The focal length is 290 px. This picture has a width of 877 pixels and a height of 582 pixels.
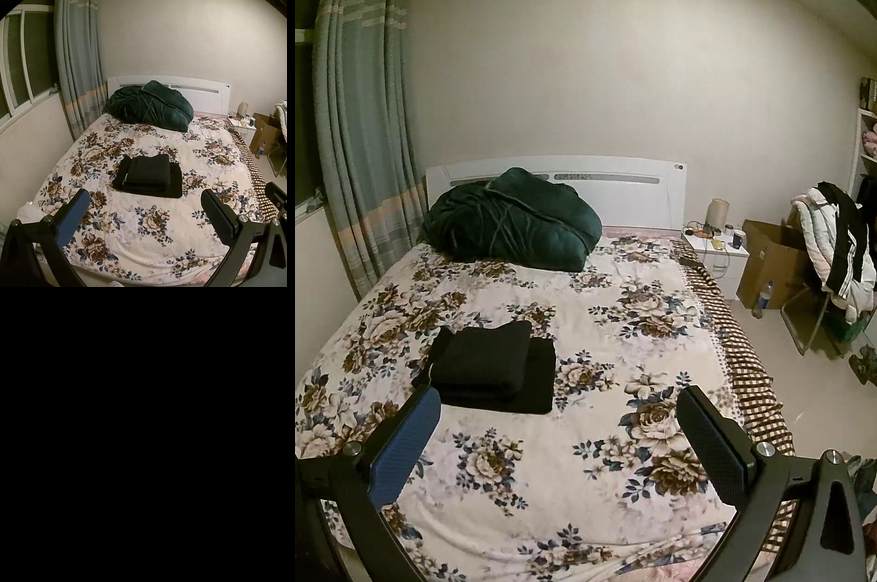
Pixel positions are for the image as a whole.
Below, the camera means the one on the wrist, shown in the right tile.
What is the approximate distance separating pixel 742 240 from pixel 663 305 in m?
1.308

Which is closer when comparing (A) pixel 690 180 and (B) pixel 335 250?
(B) pixel 335 250

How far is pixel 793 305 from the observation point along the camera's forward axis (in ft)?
7.223

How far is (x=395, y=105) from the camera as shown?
60.35 inches

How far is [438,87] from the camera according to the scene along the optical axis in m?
1.590

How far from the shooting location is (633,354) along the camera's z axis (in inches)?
43.55

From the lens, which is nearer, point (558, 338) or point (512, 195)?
point (558, 338)

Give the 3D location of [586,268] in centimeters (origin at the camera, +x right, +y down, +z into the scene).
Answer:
(0.1, -12.9, 165.9)

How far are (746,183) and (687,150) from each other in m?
0.628

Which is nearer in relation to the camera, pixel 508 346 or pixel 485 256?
pixel 508 346

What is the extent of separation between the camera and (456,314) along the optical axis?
1.261 m

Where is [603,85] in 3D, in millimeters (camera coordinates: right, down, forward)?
(165, -1492, 1667)

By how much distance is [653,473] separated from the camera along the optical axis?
713 millimetres

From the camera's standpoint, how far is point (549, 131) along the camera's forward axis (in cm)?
183.7

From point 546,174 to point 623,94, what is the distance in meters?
0.856

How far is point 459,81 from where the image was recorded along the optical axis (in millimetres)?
1586

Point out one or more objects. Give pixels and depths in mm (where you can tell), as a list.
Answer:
- white nightstand [717,257]: 2000 mm
- cardboard box [772,263]: 1988 mm
- white jacket [820,229]

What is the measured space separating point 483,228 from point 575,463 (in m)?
1.363
